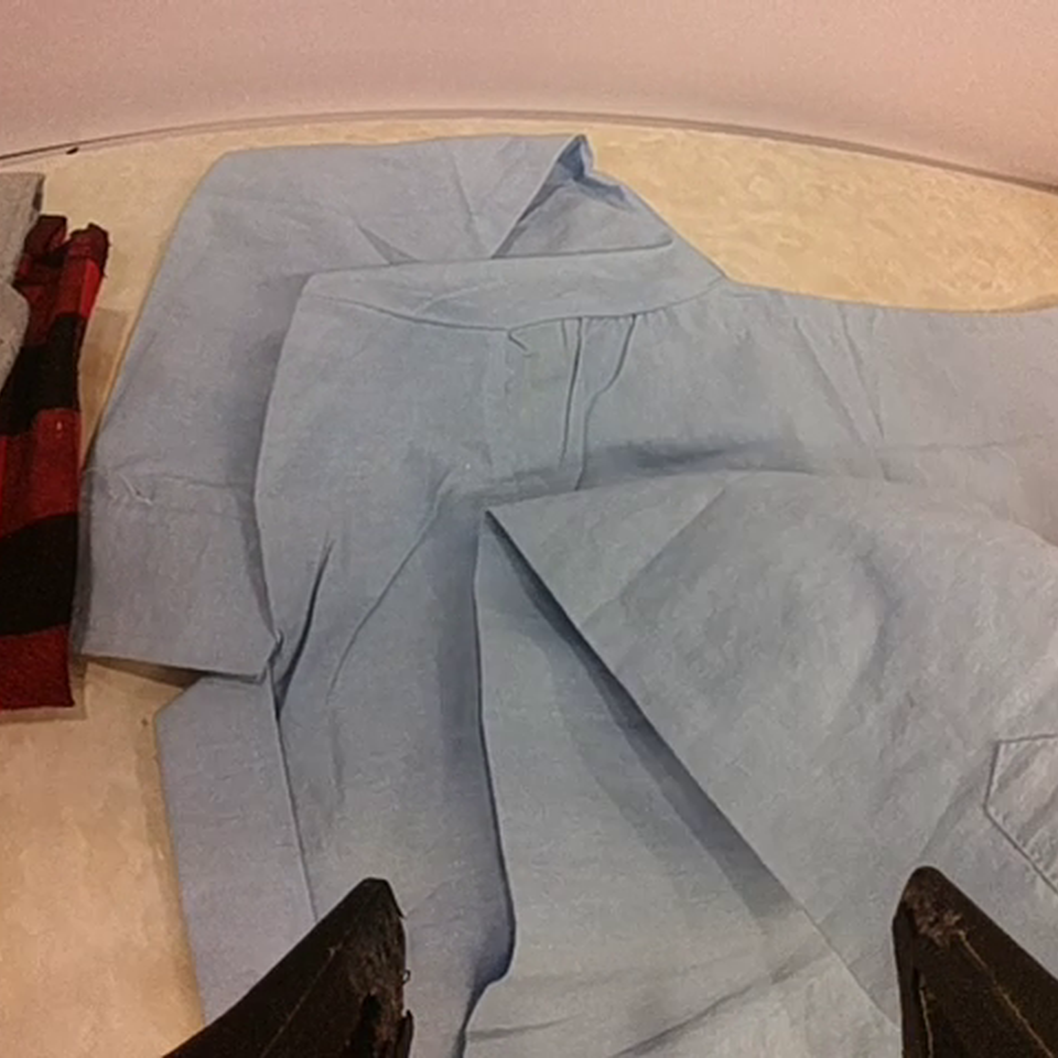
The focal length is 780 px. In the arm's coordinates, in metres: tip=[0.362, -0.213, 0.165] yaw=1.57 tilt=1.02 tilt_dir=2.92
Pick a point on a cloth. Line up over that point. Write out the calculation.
Cloth: at (27, 516)
Where the gripper would land: (487, 926)
Gap right in the image ≈ -0.169 m
Gap up in the image ≈ 0.104 m
Image right, in the arm's axes = (cos(yaw), sin(yaw)) = (cos(1.57), sin(1.57)) = (0.001, 1.000)
Image up, in the arm's axes = (-sin(yaw), cos(yaw)) = (-1.000, 0.001)
Move = gap right × image right + gap up × image up = -0.169 × (0.001, 1.000) + 0.104 × (-1.000, 0.001) = (-0.104, -0.169) m
New position = tip + move = (0.362, -0.213) + (-0.104, -0.169) = (0.258, -0.382) m
Length of the move = √((-0.104)² + (-0.169)²) = 0.198 m
Lined up before moving (within 0.02 m)? 0.198 ≥ 0.02, so no
